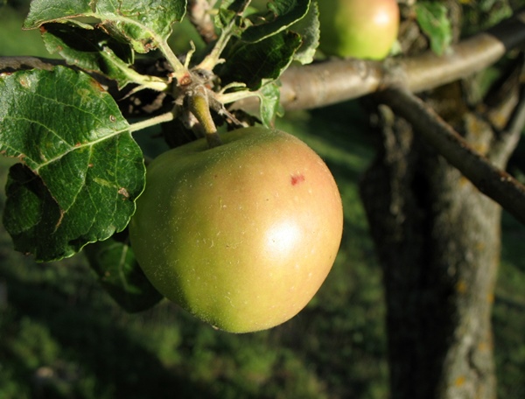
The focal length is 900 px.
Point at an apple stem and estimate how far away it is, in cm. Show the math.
Pixel: (204, 115)
Endpoints: (194, 88), (214, 146)
Apparent size = sqrt((214 - 194)^2 + (146 - 88)^2) = 61 px
Physical size ≈ 2.2 cm
Depth = focal length * physical size / apparent size = 900 * 2.2 / 61 = 32.5 cm
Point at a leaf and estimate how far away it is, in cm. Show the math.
Pixel: (90, 50)
Endpoints: (41, 28), (129, 67)
Apparent size = sqrt((129 - 41)^2 + (67 - 28)^2) = 96 px
Physical size ≈ 3.4 cm
Depth = focal length * physical size / apparent size = 900 * 3.4 / 96 = 31.9 cm
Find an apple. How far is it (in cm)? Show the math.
Pixel: (238, 228)
Endpoints: (135, 251), (341, 206)
Apparent size = sqrt((341 - 135)^2 + (251 - 206)^2) = 211 px
Physical size ≈ 7.1 cm
Depth = focal length * physical size / apparent size = 900 * 7.1 / 211 = 30.3 cm
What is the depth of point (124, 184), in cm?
29.8
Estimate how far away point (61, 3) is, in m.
0.294
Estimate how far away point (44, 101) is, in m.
0.301
